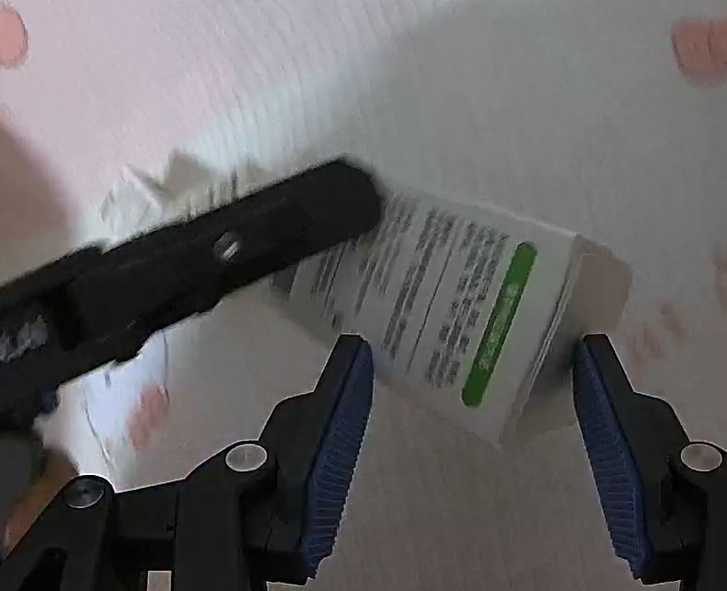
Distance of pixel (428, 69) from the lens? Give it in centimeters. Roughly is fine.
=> roughly 30 cm
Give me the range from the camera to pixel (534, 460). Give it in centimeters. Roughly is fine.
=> roughly 21 cm
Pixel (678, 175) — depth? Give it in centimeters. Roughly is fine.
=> roughly 20 cm
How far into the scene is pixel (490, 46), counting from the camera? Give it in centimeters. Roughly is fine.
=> roughly 27 cm
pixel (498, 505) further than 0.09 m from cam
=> yes
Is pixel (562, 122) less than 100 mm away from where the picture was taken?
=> no
